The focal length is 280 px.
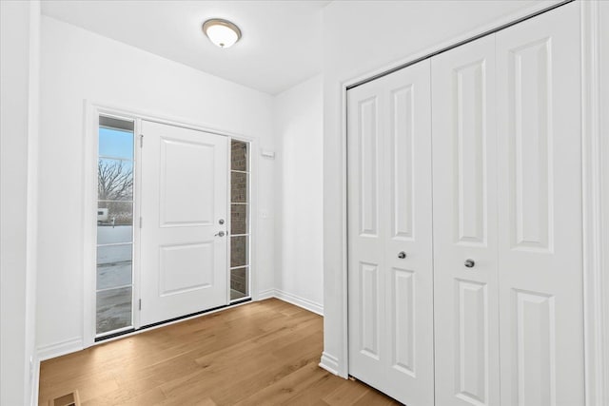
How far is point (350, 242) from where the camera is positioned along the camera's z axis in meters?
1.99

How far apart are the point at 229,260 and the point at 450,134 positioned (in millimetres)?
2715

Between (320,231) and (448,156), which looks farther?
(320,231)

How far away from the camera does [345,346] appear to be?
1.97m

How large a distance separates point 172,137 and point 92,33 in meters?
1.04

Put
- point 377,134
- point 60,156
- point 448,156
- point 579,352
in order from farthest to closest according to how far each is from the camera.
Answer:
1. point 60,156
2. point 377,134
3. point 448,156
4. point 579,352

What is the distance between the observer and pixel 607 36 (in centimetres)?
108

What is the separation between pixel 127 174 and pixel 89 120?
54 centimetres

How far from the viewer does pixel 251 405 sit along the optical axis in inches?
66.5

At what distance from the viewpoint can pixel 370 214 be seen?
187 centimetres

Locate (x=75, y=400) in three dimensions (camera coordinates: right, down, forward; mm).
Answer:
(-1389, 1202, 1724)

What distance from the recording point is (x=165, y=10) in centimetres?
223

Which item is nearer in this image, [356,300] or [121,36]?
[356,300]

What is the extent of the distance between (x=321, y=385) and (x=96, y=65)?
10.3 ft

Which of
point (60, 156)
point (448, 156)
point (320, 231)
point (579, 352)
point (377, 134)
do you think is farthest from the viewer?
point (320, 231)

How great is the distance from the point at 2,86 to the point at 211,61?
2339 millimetres

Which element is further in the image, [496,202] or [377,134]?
[377,134]

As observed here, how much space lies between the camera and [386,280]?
1780mm

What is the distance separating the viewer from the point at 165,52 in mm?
2799

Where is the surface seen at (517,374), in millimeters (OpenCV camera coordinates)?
(966, 778, 1289)

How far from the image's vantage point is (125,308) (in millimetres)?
2717

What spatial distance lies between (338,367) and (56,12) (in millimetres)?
3444

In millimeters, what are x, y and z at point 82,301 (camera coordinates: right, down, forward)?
(-1854, 826, 2369)
